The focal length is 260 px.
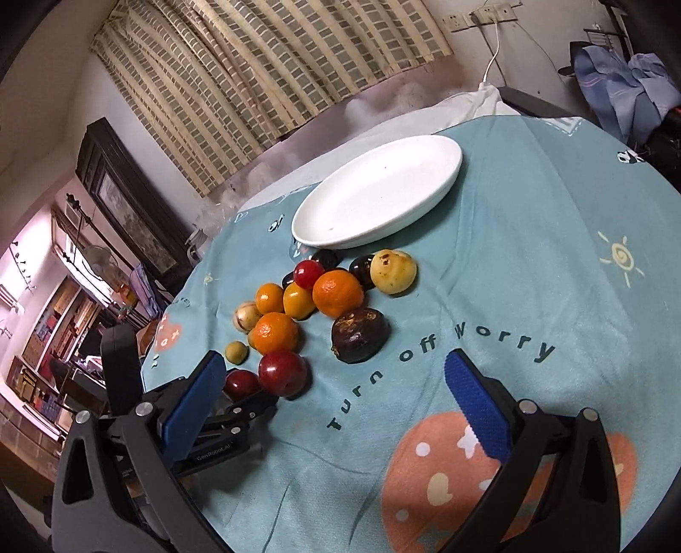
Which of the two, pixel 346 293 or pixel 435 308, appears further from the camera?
pixel 346 293

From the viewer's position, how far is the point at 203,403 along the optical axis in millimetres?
81

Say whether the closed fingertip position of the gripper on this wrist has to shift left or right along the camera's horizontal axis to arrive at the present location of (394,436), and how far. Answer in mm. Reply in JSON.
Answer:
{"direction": "right", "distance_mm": 33}

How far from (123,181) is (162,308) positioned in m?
1.043

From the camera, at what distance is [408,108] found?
3.058ft

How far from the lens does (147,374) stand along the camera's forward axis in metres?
0.386

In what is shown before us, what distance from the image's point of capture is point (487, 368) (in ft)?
0.422

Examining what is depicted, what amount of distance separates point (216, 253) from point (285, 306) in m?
0.419

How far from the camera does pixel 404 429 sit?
135mm

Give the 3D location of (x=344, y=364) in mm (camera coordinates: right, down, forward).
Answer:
(5, 69, 202)

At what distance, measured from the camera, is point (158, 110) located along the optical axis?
95.1 cm

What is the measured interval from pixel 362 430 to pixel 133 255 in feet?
7.583

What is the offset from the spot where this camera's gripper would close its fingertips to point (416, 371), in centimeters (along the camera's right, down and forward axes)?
(5.1, 2.6, 3.1)

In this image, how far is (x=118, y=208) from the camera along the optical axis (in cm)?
135.2

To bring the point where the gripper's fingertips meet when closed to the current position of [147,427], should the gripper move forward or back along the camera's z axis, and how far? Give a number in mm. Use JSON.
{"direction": "back", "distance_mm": 77}

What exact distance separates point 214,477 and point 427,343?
0.758 feet

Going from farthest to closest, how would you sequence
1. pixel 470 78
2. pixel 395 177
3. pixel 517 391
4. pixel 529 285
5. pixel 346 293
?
1. pixel 470 78
2. pixel 395 177
3. pixel 346 293
4. pixel 529 285
5. pixel 517 391

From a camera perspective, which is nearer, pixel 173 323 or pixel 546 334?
pixel 546 334

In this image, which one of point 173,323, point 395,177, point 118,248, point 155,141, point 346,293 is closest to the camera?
point 346,293

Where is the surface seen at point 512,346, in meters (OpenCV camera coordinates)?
(0.104, 0.041, 0.127)

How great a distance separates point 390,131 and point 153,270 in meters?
2.011

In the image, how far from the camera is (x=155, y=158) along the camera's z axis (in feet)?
4.102

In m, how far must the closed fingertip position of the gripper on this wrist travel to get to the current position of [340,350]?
0.071

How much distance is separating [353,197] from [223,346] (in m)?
0.295

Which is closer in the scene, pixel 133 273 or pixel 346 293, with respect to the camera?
pixel 346 293

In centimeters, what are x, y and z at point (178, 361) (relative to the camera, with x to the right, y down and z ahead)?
(-26.8, 14.1, 36.8)

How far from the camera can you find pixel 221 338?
34.3 centimetres
